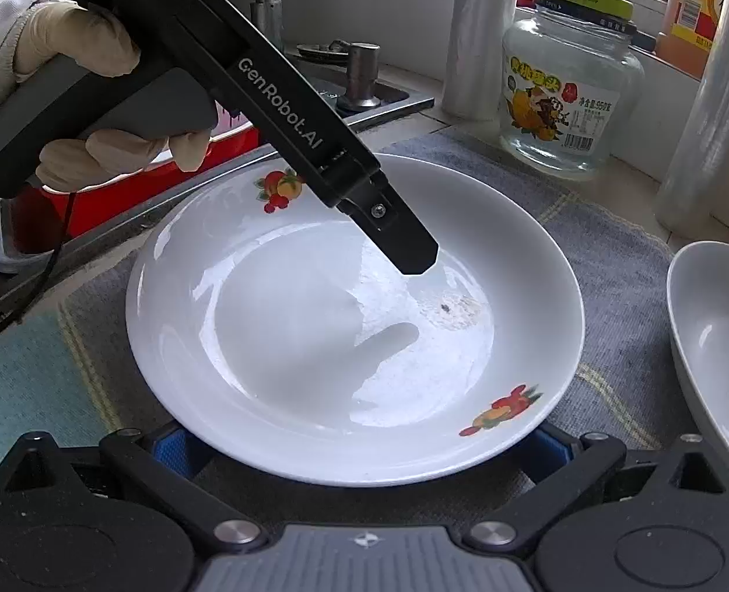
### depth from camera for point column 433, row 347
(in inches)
6.4

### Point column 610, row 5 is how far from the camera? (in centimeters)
21.1

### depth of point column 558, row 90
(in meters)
0.254

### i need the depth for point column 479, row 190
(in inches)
7.6

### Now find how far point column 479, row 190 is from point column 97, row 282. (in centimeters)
19.5

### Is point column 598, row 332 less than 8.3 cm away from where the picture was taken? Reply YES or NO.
NO

